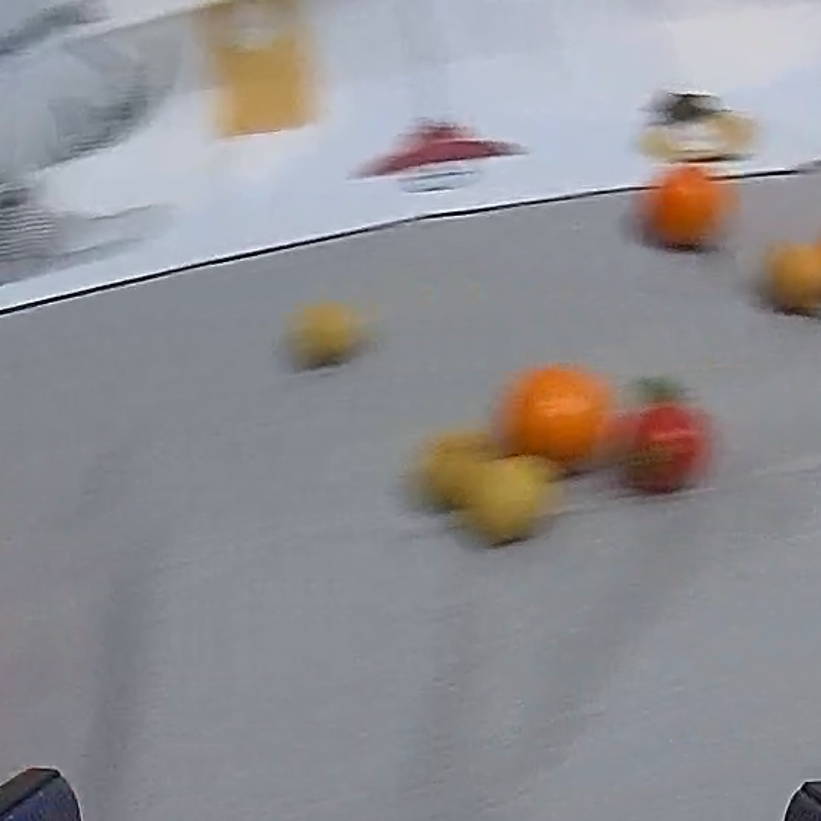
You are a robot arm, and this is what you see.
Ignoring the half of the frame that the fruit at (x=559, y=406) is missing from, which half remains to look at, left or right? Format: JSON
Answer: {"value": "right"}
Where should a robot be, left or right of the fruit at (x=559, y=406), to pull it away from the side edge of the picture it's nearest? Format: JSON
Answer: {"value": "left"}
